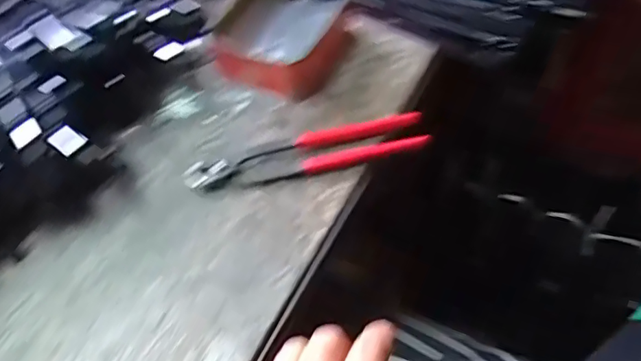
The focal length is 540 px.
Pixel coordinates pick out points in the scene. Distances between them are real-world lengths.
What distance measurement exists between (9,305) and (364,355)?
30.2 cm

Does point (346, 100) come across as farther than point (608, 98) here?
No

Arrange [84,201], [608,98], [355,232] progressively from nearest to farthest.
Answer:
[84,201] < [608,98] < [355,232]

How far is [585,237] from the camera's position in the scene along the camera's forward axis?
1.044 metres

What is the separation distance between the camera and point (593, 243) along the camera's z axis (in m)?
1.047

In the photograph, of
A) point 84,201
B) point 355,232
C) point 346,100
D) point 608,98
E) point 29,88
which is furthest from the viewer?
point 355,232

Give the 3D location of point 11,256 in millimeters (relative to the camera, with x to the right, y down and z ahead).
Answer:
(-247, 60, 417)

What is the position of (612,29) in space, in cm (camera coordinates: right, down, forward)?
(27.4, -14.1, 52.4)

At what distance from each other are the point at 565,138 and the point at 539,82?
15.1 centimetres

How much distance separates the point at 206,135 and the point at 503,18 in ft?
0.962

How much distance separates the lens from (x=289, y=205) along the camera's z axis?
1.437 ft

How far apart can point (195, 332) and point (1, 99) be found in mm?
222

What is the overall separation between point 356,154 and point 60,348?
26.9 cm

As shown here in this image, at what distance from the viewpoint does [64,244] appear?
0.424 metres

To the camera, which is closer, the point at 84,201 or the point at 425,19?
the point at 84,201

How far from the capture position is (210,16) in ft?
1.814

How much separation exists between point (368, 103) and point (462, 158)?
2.062 ft

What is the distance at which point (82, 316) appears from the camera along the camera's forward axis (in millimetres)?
387

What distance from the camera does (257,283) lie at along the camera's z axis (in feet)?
1.304

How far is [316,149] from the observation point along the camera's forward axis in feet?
1.513

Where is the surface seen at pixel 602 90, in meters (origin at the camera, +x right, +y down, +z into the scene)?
(0.335, -0.106, 0.658)

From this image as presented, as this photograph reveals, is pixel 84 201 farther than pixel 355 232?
No

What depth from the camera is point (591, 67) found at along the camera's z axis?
2.006ft
